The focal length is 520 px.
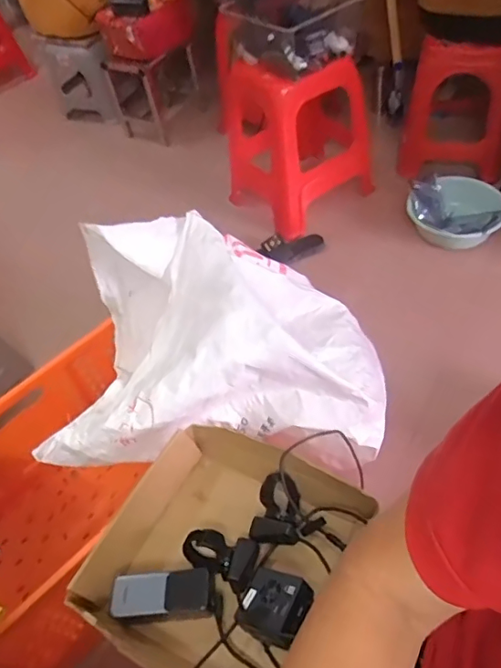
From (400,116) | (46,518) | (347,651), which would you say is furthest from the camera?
(400,116)

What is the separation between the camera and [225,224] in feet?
5.92

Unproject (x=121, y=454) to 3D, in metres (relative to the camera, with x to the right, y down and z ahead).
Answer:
(-0.208, 0.199, 0.871)

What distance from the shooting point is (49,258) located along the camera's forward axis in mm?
2028

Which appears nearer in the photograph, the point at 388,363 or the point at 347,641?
the point at 347,641

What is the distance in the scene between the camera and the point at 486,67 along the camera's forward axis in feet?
4.96

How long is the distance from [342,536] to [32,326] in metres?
1.54

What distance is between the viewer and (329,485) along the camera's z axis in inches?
28.84

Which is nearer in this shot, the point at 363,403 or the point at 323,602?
the point at 323,602

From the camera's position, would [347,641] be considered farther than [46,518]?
No

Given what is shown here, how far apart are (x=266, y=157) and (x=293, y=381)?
1.04m

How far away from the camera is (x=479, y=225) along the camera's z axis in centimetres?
149.3

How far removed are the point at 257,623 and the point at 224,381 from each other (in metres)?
0.34

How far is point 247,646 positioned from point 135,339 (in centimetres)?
57.2

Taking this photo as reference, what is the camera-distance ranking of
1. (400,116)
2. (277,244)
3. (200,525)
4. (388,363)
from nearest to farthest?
(200,525) < (388,363) < (277,244) < (400,116)

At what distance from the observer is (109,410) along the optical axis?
0.88 m

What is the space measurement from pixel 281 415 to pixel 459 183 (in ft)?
3.79

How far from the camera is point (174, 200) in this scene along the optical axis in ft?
5.68

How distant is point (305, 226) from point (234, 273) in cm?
88.5

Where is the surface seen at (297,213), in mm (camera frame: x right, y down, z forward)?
(150, -376, 1652)

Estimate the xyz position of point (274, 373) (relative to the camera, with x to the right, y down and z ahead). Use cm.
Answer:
(3.9, 6.4, 83.2)

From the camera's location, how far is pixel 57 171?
2.14 metres

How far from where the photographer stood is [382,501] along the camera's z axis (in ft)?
3.43
